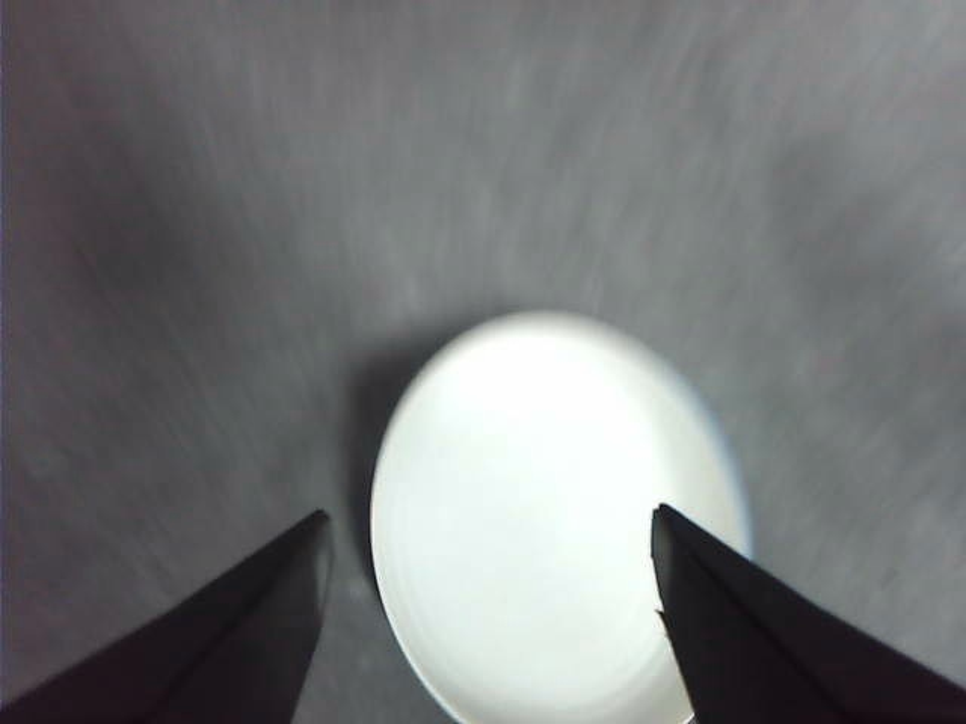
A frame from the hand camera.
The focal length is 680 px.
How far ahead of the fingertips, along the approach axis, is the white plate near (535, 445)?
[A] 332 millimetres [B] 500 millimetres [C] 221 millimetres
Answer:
[C] 221 millimetres
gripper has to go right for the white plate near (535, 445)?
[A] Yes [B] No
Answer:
[A] Yes
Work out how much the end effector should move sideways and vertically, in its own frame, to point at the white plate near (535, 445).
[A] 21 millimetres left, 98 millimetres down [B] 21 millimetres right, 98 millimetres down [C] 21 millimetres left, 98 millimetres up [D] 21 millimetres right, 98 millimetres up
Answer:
[B] 21 millimetres right, 98 millimetres down
